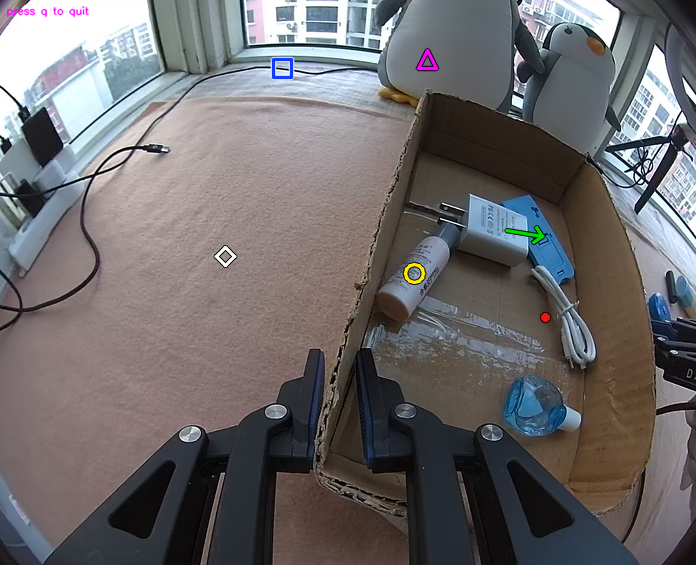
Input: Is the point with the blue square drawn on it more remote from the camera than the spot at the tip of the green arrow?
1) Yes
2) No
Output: 1
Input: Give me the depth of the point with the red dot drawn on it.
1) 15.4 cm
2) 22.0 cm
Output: 1
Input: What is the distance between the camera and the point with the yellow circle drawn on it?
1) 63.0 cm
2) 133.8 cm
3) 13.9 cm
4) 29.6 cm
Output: 3
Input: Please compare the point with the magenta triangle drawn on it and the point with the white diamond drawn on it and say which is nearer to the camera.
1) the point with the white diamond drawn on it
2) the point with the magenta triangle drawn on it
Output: 1
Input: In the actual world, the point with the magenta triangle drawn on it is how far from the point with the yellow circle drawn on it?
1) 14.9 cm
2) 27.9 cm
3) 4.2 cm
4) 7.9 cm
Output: 2
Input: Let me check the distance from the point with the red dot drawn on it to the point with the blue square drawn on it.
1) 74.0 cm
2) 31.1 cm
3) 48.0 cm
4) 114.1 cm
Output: 3
